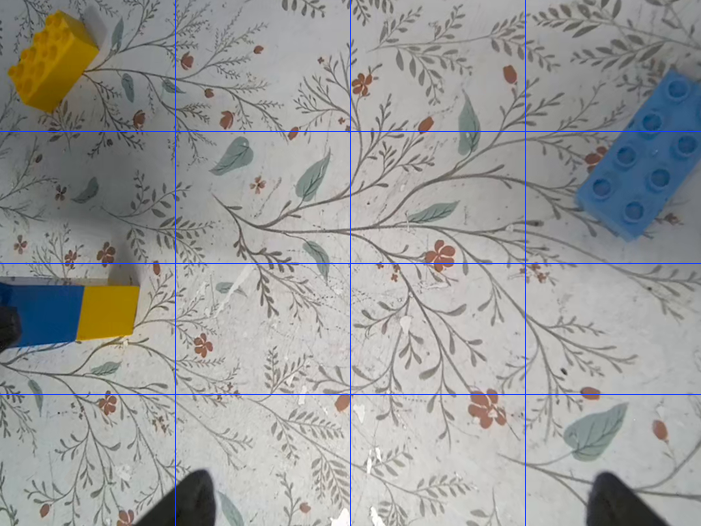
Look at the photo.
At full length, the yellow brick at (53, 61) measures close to 7.0 cm.
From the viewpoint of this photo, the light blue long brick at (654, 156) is 19.0 cm away.
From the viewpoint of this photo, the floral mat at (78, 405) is 30.8 cm away.
